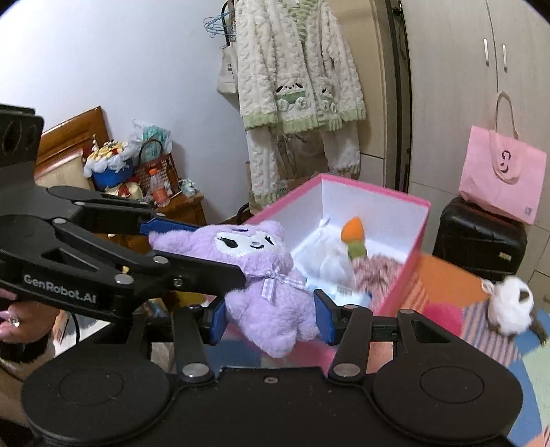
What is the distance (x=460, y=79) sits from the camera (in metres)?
0.584

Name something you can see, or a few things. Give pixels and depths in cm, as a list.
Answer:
- carrot (352, 230): 42.3 cm
- box (375, 196): 39.4 cm

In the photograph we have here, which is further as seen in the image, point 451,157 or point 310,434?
point 451,157

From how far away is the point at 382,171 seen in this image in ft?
3.849

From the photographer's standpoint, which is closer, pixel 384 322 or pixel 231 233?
pixel 384 322

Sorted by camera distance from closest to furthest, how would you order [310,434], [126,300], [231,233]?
[310,434], [126,300], [231,233]

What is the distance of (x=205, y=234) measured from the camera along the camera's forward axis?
0.164 metres

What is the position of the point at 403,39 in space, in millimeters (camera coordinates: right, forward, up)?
(648, 831, 974)

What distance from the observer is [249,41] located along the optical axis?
0.705m

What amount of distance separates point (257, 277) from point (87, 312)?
9.3 centimetres

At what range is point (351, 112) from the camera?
3.158 ft

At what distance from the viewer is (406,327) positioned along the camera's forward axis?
0.077 meters

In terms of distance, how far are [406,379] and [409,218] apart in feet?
1.239

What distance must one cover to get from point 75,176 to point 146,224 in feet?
3.850

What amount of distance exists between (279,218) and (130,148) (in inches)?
39.10

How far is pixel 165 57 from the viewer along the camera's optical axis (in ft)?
3.389

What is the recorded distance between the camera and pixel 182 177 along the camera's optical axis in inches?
55.49

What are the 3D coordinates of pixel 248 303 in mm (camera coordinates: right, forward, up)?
(-12, 136, -35)
